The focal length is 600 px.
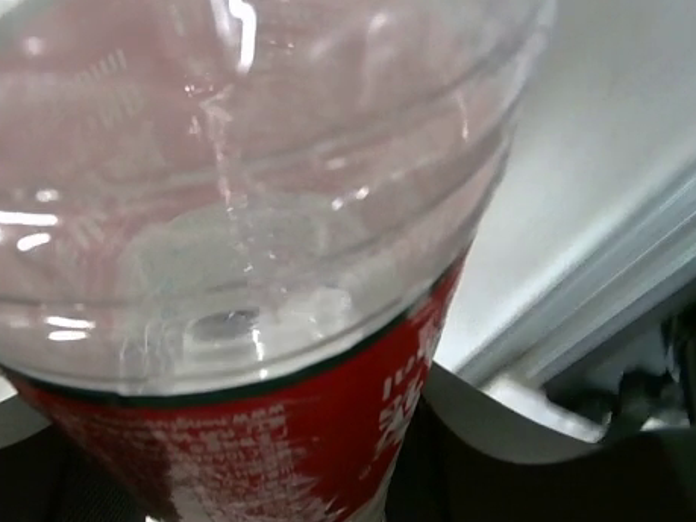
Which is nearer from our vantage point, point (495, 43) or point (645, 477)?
point (645, 477)

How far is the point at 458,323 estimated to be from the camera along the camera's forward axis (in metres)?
0.31

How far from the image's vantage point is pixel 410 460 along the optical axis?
0.08 metres

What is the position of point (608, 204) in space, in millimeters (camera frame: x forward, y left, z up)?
(236, -100, 22)

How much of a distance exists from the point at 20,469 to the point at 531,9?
0.19m

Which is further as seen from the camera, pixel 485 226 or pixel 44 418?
pixel 485 226

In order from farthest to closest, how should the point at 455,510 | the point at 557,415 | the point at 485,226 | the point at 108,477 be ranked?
the point at 557,415, the point at 485,226, the point at 108,477, the point at 455,510

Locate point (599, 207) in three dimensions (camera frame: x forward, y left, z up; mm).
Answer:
(238, -97, 21)

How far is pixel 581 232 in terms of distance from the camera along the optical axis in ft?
0.82

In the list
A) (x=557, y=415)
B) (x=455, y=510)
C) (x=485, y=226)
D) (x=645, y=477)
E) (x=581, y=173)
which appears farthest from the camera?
(x=557, y=415)

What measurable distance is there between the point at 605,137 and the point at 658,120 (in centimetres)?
1.7

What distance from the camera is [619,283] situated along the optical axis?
0.866 feet

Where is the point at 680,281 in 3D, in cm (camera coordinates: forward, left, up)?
(25.0, -13.3, -0.8)

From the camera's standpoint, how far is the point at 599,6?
0.608 feet

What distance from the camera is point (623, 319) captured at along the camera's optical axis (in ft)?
0.91

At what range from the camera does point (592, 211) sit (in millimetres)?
240

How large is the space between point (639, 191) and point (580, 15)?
0.07m

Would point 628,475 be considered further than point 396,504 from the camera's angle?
No

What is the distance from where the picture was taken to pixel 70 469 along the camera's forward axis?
7.7 cm

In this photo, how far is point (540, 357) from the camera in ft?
1.02

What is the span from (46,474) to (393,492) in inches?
2.17

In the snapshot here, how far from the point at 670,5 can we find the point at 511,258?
0.383 ft

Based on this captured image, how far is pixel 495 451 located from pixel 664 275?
0.22 m
